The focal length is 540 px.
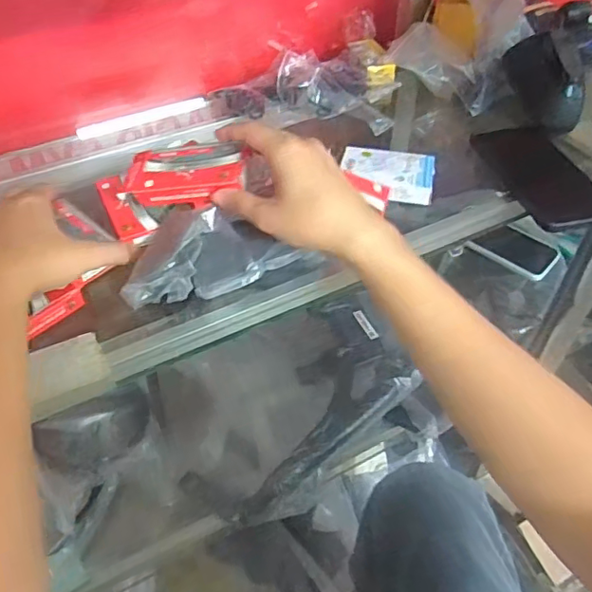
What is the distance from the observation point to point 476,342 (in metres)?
0.389

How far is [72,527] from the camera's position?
0.637 meters

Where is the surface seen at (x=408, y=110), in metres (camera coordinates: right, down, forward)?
(0.147, -0.250, 0.709)

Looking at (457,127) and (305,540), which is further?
(305,540)

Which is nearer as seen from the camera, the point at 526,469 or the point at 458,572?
the point at 526,469

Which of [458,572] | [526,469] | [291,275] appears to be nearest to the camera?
[526,469]

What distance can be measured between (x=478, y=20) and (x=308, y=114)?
0.238 m

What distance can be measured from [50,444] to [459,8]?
0.777 m

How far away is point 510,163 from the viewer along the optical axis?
636mm

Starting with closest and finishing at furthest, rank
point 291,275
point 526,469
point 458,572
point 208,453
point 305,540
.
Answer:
point 526,469 < point 291,275 < point 458,572 < point 208,453 < point 305,540

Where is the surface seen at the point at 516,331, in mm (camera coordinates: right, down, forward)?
(304, 44, 772)

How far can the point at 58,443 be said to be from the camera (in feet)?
2.400

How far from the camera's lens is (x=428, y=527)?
57.8 cm

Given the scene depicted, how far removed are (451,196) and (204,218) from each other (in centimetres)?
38.2

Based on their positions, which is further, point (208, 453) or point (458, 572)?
point (208, 453)

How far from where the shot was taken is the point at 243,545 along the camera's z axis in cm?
104.7

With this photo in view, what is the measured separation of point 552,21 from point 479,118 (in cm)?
20.9

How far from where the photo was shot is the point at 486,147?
654 mm

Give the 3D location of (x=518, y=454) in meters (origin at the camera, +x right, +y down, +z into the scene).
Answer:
(0.151, 0.106, 0.388)

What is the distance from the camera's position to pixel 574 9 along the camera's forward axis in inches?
27.94

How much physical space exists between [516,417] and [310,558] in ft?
2.409

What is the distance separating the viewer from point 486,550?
1.892 ft

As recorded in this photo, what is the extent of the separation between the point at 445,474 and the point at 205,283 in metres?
0.358
